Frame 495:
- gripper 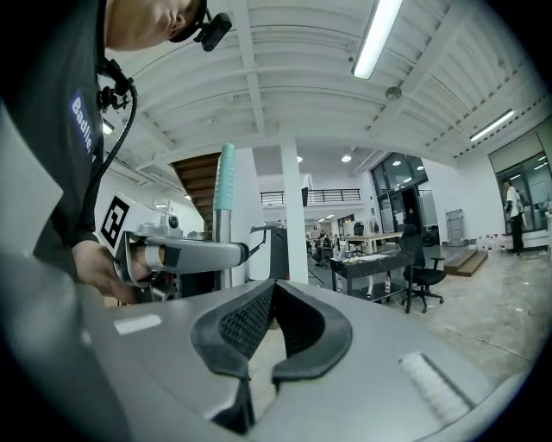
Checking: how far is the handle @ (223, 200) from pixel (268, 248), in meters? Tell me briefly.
The handle @ (223, 200) and pixel (268, 248) are 1.84 m apart.
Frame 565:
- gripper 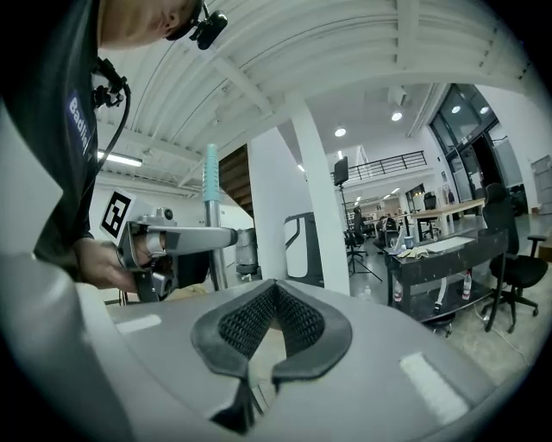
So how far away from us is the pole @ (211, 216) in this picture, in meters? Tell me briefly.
Measured from the camera, the pole @ (211, 216) is 0.17 m away.
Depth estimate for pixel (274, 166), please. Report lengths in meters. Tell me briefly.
Measured from the camera, pixel (274, 166) is 2.41 m away.
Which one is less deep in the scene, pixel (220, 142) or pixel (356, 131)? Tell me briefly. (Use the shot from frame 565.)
Between pixel (220, 142) and pixel (356, 131), the lens is nearest to pixel (220, 142).
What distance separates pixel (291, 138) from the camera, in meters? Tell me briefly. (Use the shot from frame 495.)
Pixel (291, 138) appears at a camera distance of 1.74 m.
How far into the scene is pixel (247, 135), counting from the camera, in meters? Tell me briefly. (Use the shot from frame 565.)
The range from the camera to pixel (247, 135) is 1.77 m.
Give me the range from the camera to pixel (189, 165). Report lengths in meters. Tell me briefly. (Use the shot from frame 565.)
From where the picture was taken, pixel (189, 165) is about 2.49 m away.
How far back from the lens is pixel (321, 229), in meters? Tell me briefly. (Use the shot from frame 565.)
Measured from the camera, pixel (321, 229) is 1.08 m away.
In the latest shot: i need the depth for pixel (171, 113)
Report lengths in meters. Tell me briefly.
Relative to the camera, pixel (171, 113) sits at a depth of 1.22 m.
